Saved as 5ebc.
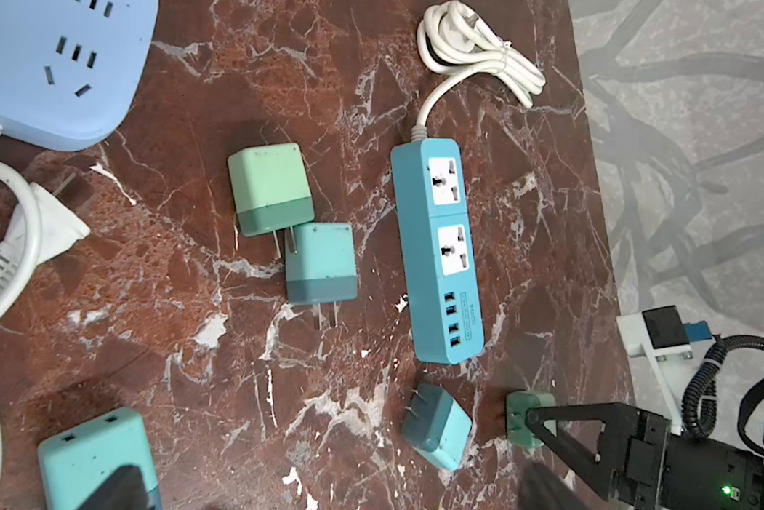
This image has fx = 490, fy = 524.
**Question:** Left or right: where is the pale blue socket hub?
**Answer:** left

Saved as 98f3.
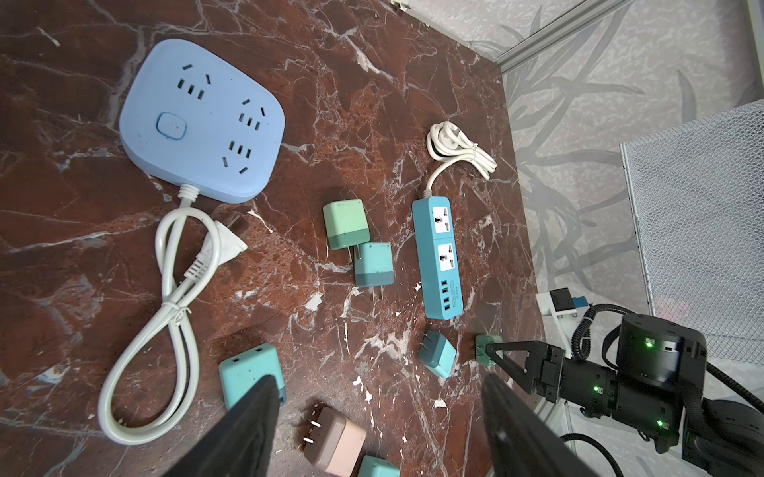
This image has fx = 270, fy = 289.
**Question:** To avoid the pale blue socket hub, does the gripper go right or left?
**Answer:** right

